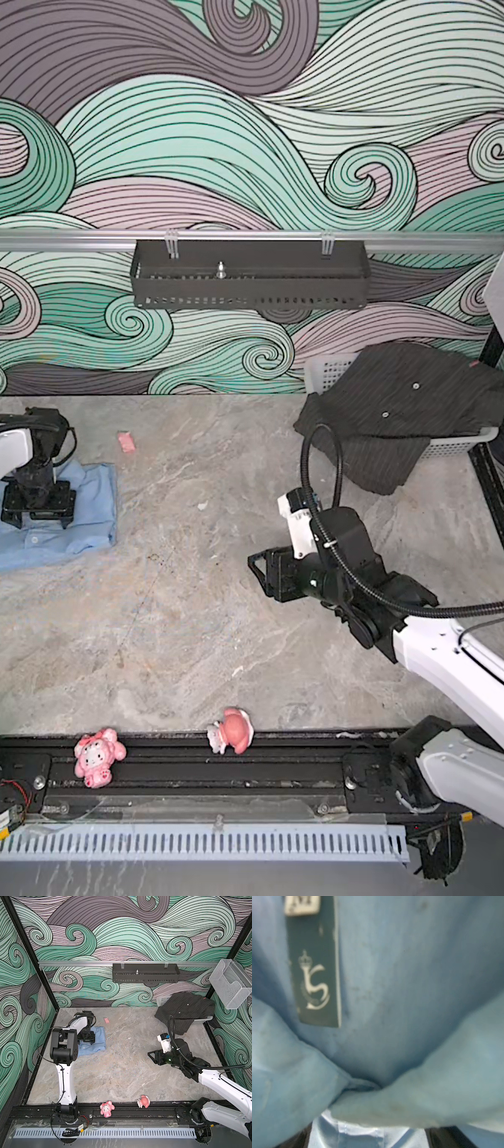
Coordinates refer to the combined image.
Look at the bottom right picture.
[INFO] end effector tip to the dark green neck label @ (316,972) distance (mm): 82
